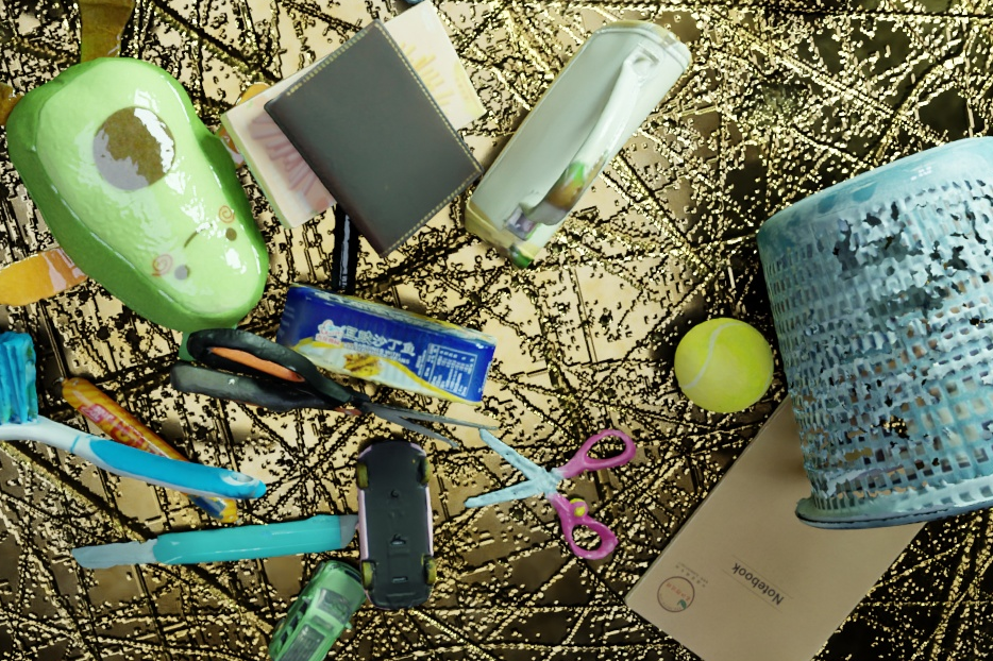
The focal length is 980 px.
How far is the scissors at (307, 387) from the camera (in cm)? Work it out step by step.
Opposite edges: (176, 362), (484, 428)
True size across the view ≈ 20.7 cm
Size in the image = √((484 - 176)² + (428 - 362)²) = 315 px
Distance = focal length × true size / size in the image = 980 × 20.7 / 315 = 64.4 cm
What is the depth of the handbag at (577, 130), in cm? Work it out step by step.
Opposite edges: (659, 26), (486, 241)
True size across the view ≈ 16.8 cm
Size in the image = √((659 - 486)² + (241 - 26)²) = 276 px
Distance = focal length × true size / size in the image = 980 × 16.8 / 276 = 59.7 cm
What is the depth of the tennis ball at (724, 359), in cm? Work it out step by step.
Opposite edges: (673, 365), (774, 365)
True size across the view ≈ 7.0 cm
Size in the image = 774 - 673 = 101 px
Distance = focal length × true size / size in the image = 980 × 7.0 / 101 = 67.9 cm
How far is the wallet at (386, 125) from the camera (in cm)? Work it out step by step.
Opposite edges: (319, 62), (436, 214)
True size across the view ≈ 12.2 cm
Size in the image = √((436 - 319)² + (214 - 62)²) = 192 px
Distance = focal length × true size / size in the image = 980 × 12.2 / 192 = 62.3 cm
